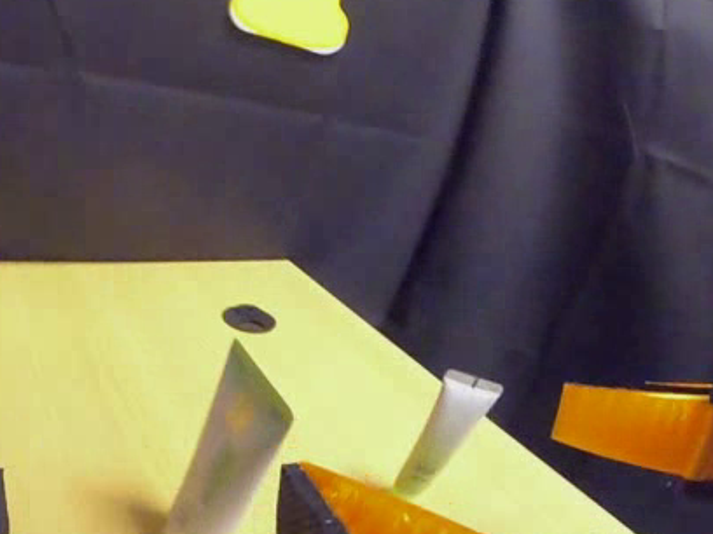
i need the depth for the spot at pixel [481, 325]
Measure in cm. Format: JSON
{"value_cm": 90.0}
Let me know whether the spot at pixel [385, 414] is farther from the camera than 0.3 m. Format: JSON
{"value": true}
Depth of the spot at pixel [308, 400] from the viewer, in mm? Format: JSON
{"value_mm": 467}
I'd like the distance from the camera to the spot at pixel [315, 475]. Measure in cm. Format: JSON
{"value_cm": 13.8}
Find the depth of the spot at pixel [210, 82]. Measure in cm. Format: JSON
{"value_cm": 50.0}
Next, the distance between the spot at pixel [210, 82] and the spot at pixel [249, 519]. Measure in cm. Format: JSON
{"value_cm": 43.2}
